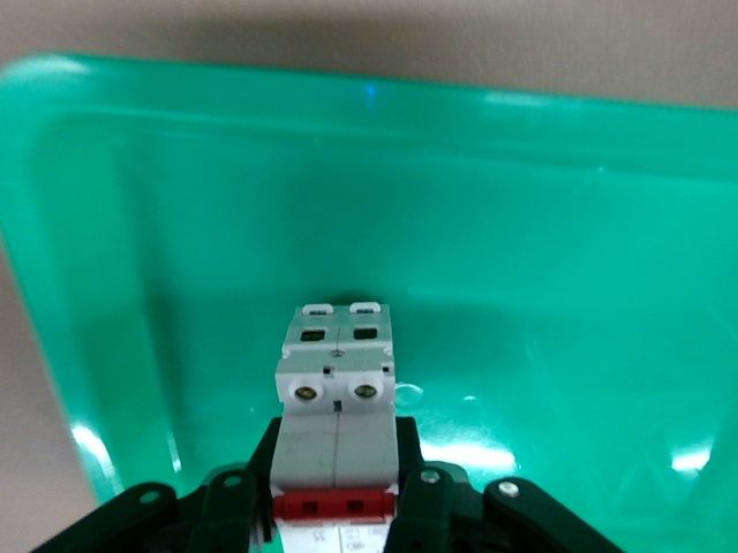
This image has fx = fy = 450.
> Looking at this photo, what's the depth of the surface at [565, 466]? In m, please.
approximately 0.221 m
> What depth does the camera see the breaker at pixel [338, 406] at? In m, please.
approximately 0.139 m
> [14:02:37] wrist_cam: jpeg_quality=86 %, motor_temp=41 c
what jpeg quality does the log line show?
the log shows a jpeg quality of 86 %.
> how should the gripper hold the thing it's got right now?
firmly by its sides, without crushing it
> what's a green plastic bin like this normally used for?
holding or sorting items
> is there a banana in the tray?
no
